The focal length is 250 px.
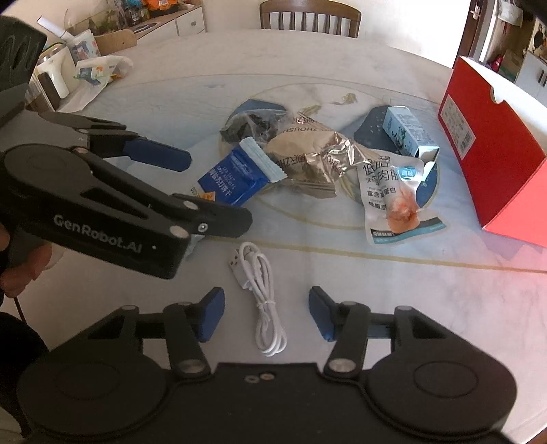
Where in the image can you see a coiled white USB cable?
(263, 301)

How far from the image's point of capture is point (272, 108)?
280mm

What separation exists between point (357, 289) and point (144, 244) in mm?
141

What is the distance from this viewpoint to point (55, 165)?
0.076m

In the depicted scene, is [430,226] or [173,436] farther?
[430,226]

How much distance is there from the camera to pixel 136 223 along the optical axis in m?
0.075

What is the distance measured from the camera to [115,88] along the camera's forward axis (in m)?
0.362

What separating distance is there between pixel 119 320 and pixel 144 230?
3.7cm

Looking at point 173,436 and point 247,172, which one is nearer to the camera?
point 173,436

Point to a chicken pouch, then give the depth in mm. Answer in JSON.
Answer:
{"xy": [392, 198], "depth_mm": 187}

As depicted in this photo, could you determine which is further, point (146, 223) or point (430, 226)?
point (430, 226)

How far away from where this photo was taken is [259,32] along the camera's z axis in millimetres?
463

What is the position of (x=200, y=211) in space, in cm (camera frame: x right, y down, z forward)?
(-3.0, -1.0, 11.0)

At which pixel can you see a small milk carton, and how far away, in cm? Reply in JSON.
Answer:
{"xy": [406, 130], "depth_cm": 21.2}

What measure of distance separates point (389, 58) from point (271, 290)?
53.0 centimetres

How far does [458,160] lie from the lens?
23.4 cm

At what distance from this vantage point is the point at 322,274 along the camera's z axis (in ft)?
0.571

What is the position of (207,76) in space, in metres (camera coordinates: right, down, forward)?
(-0.095, -0.248, 0.340)

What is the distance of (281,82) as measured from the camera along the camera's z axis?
1.035 ft
